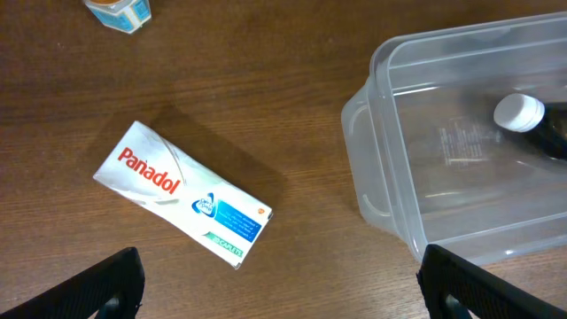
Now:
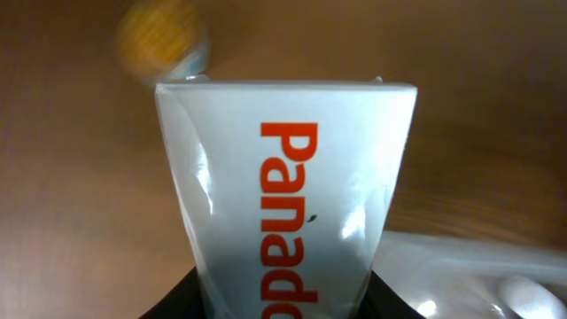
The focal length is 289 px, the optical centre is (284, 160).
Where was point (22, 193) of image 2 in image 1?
[36, 171]
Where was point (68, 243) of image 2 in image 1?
[88, 200]
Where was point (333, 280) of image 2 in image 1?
moved
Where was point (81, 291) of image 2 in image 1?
[114, 237]
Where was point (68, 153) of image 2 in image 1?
[62, 126]
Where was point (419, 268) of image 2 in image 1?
[400, 122]
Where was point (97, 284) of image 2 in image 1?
[126, 227]
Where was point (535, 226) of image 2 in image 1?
hidden
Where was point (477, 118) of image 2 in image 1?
out of view
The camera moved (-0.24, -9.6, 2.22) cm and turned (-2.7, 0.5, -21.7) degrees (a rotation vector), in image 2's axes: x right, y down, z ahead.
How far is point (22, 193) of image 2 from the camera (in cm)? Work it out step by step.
In image 1: (36, 171)
Lens distortion: small
With the camera's turn undone = (36, 171) rotated by (2.7, -0.5, 21.7) degrees = (46, 63)
Disparity in y = 63 - 193 = -130 px
Pixels from centre = 63 - 160 = -97 px
Depth = (focal length * move down - pixels from centre * move ahead) / disparity = (289 * (-9.6) - (-97) * 2.22) / (-130) = (-2774.4 - (-215.34)) / (-130) = -2559.06 / (-130) = 19.7 cm
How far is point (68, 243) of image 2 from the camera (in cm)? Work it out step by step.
In image 1: (88, 200)
Lens distortion: small
With the camera's turn undone = (88, 200) rotated by (2.7, -0.5, 21.7) degrees = (86, 111)
Disparity in y = 111 - 243 = -132 px
Pixels from centre = 111 - 160 = -49 px
Depth = (focal length * move down - pixels from centre * move ahead) / disparity = (289 * (-9.6) - (-49) * 2.22) / (-132) = (-2774.4 - (-108.78)) / (-132) = -2665.62 / (-132) = 20.2 cm
